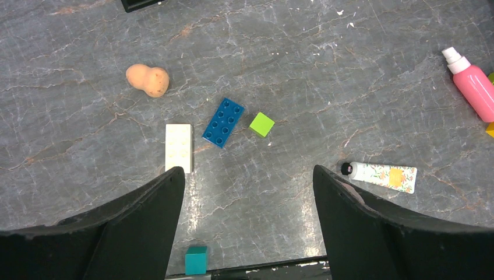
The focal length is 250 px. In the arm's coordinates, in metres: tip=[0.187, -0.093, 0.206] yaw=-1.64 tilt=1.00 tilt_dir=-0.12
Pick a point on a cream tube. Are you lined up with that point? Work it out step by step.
Cream tube: at (393, 177)
Where the gripper would land if lowered vertically: (238, 170)
Offset right in the picture ≈ 0.217 m
Offset up in the picture ≈ -0.011 m
Picture right, in the arm's axes = (cos(yaw), sin(yaw)) = (cos(-1.64), sin(-1.64)) = (-0.069, -0.998)
Picture up, in the arm's axes = (-sin(yaw), cos(yaw)) = (0.998, -0.069)
Move = offset right * picture right + offset up * picture up = 0.217 * (-0.069, -0.998) + (-0.011) * (0.998, -0.069) = (-0.026, -0.216) m
Target = tip + move = (0.187, -0.093) + (-0.026, -0.216) = (0.161, -0.309) m
Length of the move = sqrt((-0.026)^2 + (-0.216)^2) = 0.218 m
Lined up (within 0.02 m)? 0.218 >= 0.02, so no
